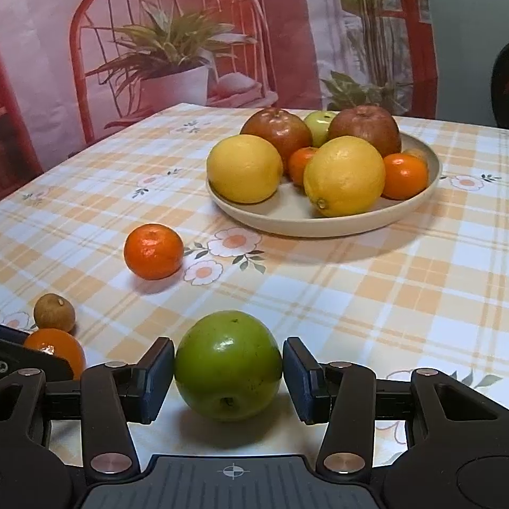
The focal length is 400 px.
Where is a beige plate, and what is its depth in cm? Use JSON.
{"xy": [326, 223], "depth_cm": 24.1}
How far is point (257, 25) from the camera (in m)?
0.742
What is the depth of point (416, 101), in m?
0.939
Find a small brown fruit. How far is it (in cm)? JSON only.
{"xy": [54, 311], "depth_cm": 22.7}
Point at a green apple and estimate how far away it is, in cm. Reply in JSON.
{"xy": [227, 363], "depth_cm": 13.2}
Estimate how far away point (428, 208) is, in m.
0.277
